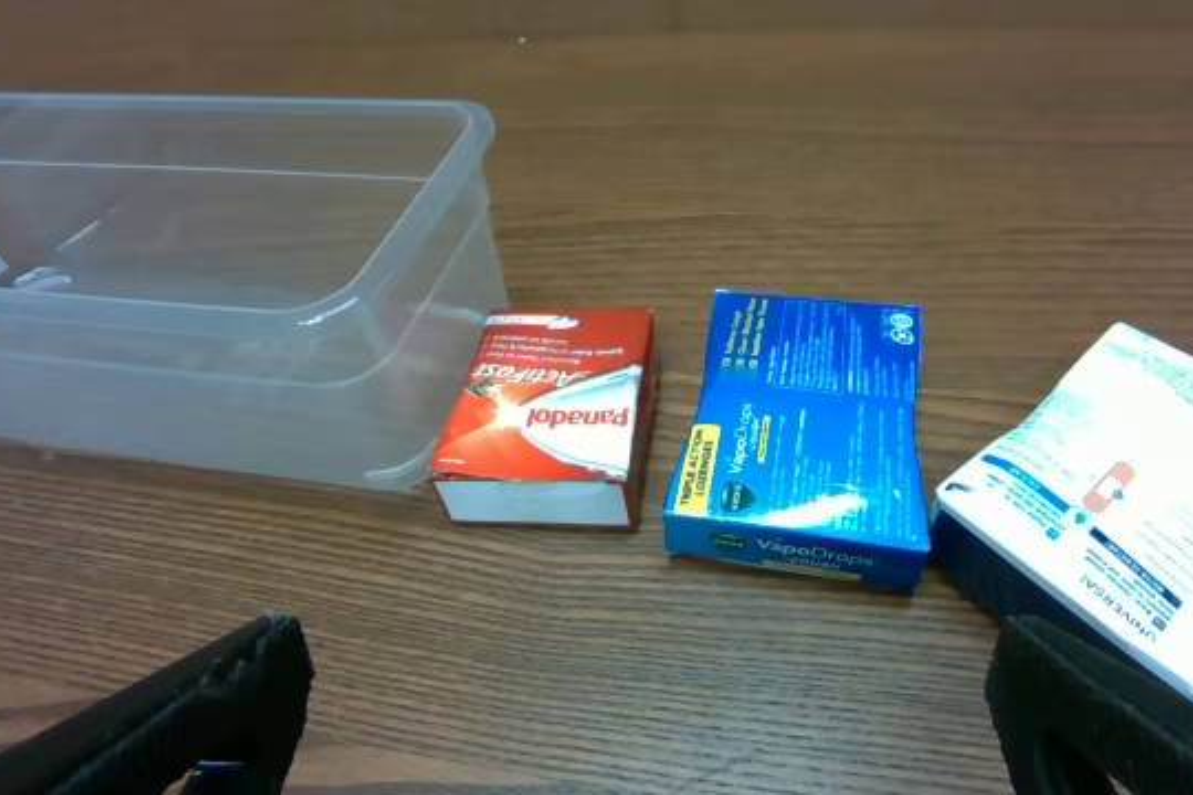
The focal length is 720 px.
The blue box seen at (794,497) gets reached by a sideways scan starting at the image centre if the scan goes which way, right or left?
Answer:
right
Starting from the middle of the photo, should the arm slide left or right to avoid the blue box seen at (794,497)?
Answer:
left
